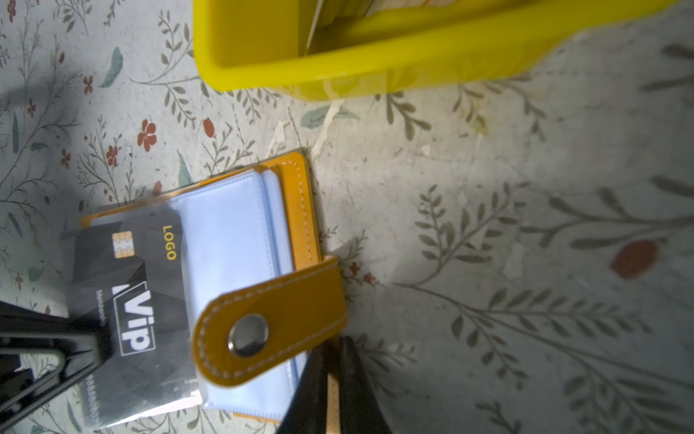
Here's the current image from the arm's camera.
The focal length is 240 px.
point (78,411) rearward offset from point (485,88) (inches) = 4.3
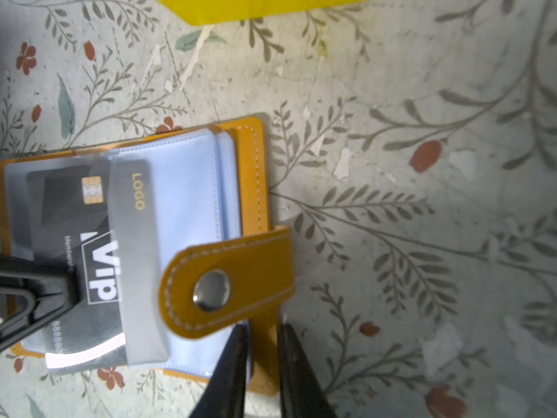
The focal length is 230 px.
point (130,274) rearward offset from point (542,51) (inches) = 1.1
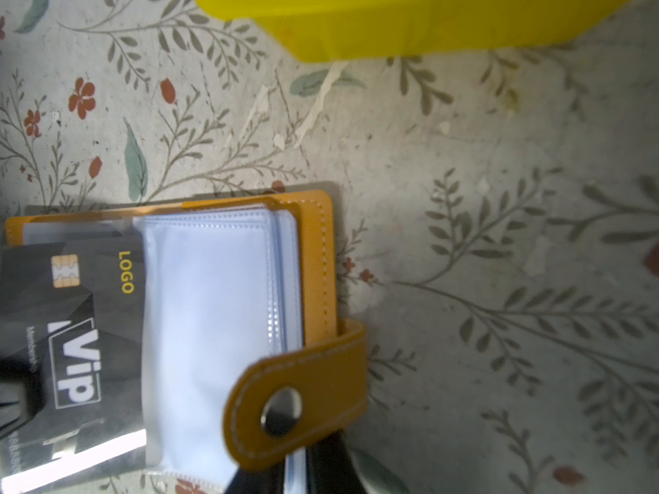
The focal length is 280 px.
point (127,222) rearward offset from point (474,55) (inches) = 0.9
